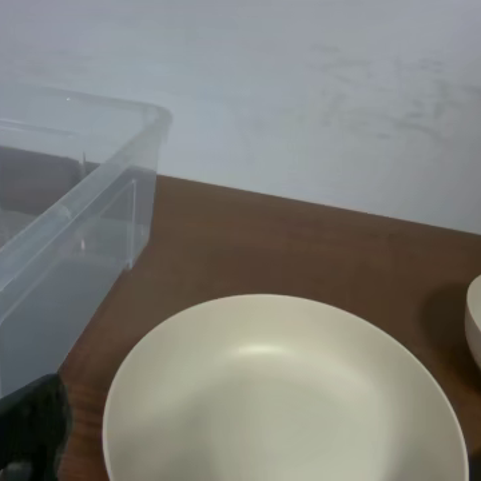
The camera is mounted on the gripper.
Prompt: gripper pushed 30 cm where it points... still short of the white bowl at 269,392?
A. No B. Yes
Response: A. No

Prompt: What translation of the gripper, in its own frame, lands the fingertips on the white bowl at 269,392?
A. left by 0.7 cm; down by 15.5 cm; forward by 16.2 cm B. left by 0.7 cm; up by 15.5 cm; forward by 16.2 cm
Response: A. left by 0.7 cm; down by 15.5 cm; forward by 16.2 cm

